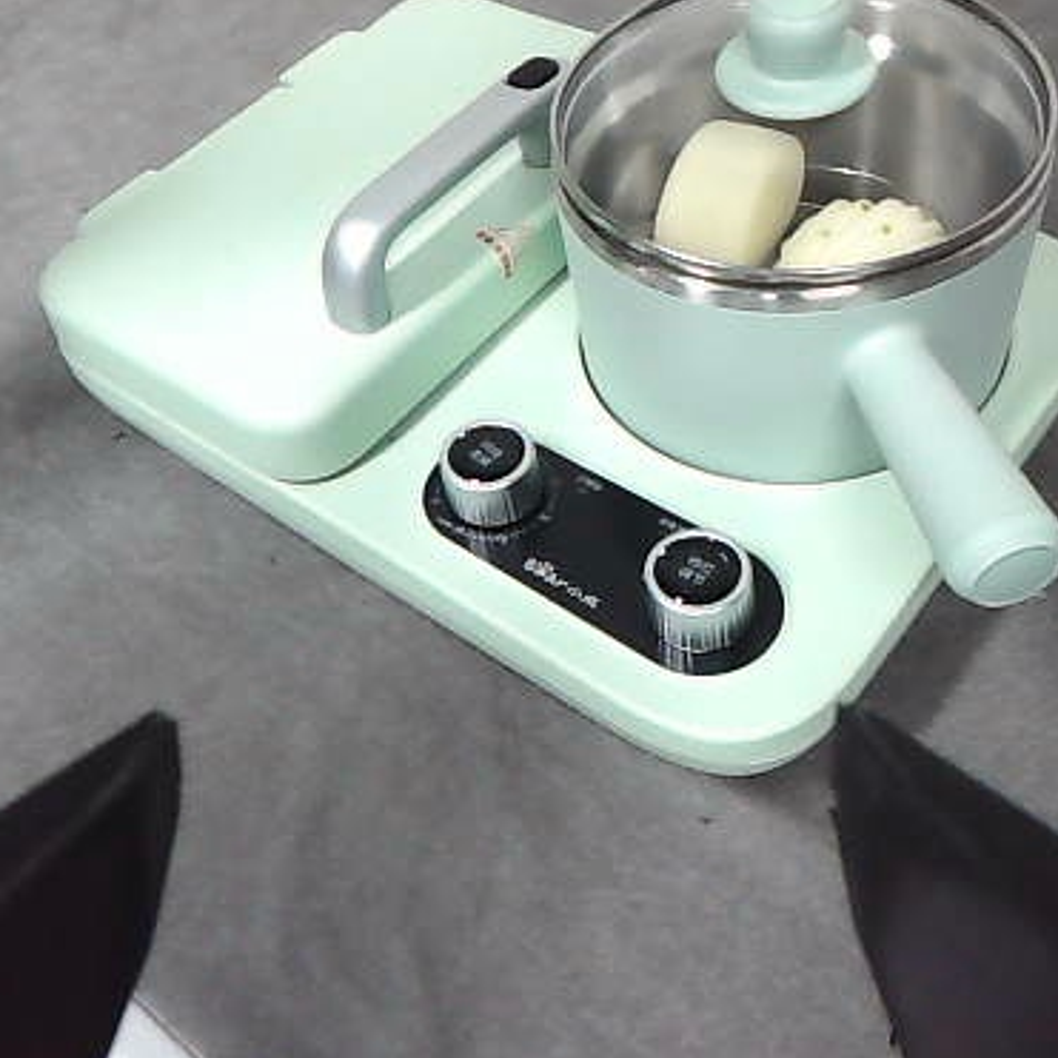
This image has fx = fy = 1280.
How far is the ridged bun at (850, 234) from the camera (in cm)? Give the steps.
Physical span ≈ 4.7 cm
Edges: (789, 238), (943, 229)
Span in the image = √((943 − 789)² + (238 − 229)²) = 154 px
Depth = focal length × physical span / span in the image = 1280 × 4.7 / 154 = 39.1 cm
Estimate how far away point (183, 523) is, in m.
0.529
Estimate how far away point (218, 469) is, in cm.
48.7
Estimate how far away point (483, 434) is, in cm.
43.6
